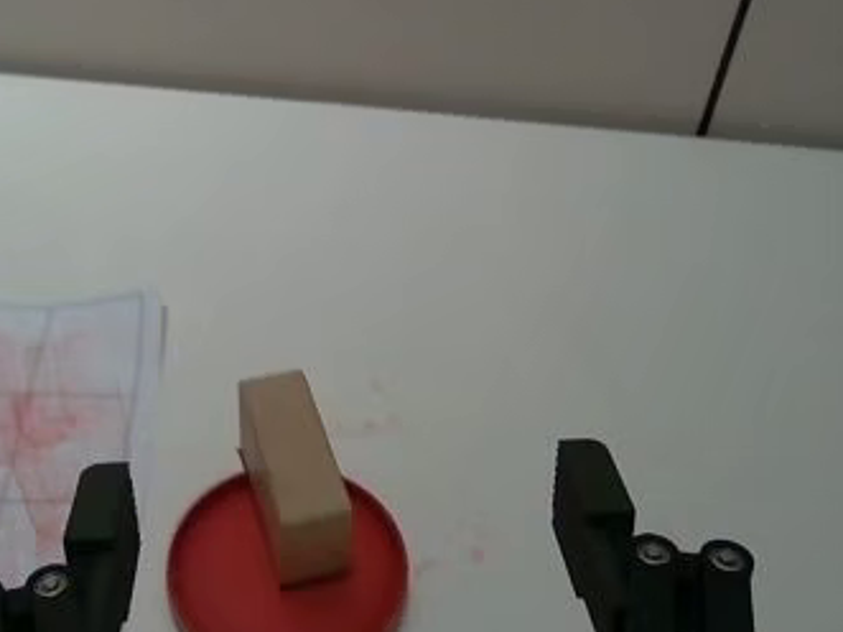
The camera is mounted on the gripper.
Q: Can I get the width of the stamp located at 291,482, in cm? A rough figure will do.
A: 2 cm
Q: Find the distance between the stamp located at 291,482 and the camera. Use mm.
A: 246 mm
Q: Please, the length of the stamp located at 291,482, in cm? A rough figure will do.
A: 5 cm
